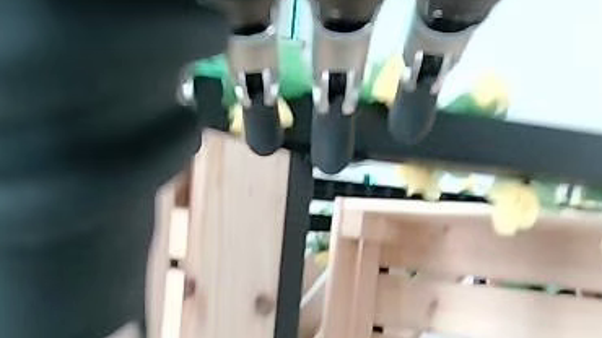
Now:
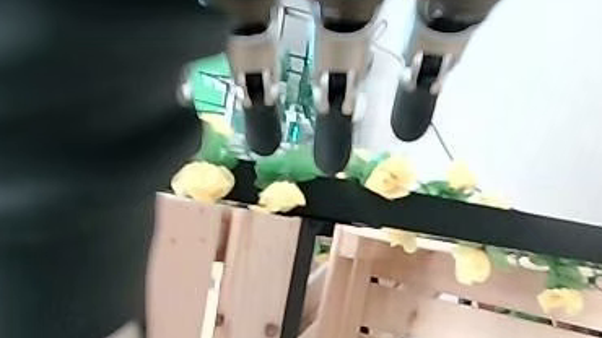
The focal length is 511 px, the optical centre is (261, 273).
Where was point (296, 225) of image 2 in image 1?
[285, 160]
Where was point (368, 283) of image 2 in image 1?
[377, 274]
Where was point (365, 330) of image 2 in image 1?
[379, 329]
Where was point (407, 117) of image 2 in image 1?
on the gripper
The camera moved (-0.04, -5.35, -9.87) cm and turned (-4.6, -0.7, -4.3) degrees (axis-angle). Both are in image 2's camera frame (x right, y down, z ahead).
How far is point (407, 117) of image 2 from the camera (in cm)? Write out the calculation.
In image 1: it moves with the camera, so can't triangulate
Depth by eye ≈ 17.0 cm
